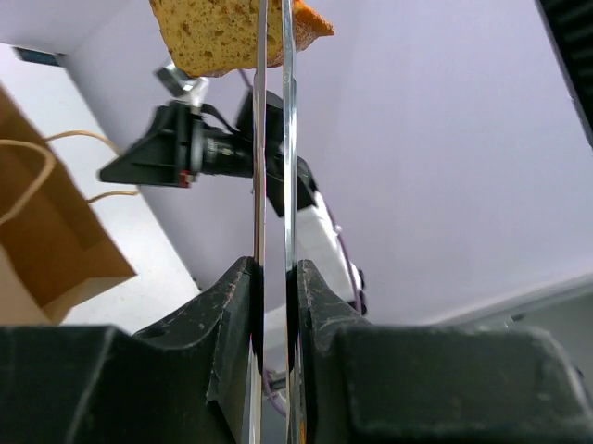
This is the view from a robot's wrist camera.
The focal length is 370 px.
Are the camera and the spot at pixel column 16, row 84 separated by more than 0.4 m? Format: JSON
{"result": true}
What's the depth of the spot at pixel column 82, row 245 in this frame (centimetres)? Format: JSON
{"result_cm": 40.8}
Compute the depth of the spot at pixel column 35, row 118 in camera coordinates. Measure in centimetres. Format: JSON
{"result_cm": 76.0}
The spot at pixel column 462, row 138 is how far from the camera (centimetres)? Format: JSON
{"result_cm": 78.4}
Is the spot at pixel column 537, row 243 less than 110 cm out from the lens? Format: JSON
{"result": true}
